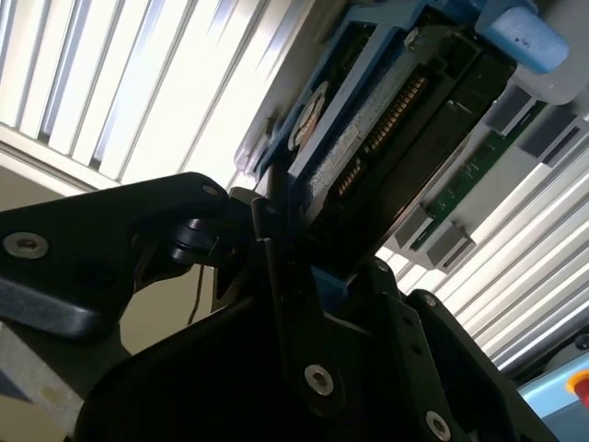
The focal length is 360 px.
Operator: Estimate depth: the spot at pixel (x=324, y=268). In metres, please.
Robot: 0.112
Operator: Estimate depth: the spot at pixel (x=520, y=119). In metres, please.
Robot: 0.243
Operator: Estimate depth: the spot at pixel (x=381, y=323). In metres, please.
Robot: 0.090
Operator: Estimate depth: the spot at pixel (x=214, y=196). In metres, please.
Robot: 0.102
Operator: Estimate depth: the spot at pixel (x=158, y=110). In metres, please.
Robot: 0.268
Operator: Estimate depth: the spot at pixel (x=256, y=99). In metres, please.
Robot: 0.264
Operator: In three-dimensional space, how far apart are the spot at pixel (x=206, y=255) and the spot at pixel (x=381, y=323)? In metres, please.
Robot: 0.051
